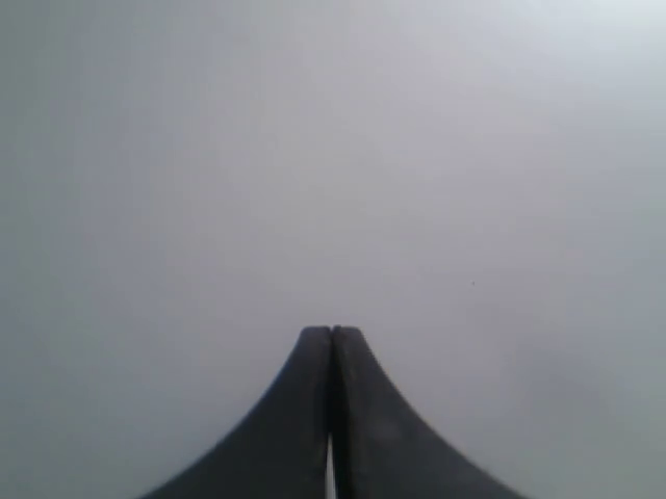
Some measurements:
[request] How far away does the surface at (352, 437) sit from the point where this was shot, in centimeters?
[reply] Roughly 7.5 centimeters
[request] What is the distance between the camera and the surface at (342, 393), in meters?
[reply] Roughly 0.088 meters
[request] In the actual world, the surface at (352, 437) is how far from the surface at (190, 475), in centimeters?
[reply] Roughly 2.3 centimeters
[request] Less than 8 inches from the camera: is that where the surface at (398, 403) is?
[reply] Yes
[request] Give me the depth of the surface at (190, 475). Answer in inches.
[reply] Roughly 2.5 inches
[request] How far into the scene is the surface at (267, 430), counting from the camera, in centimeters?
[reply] Roughly 7.4 centimeters
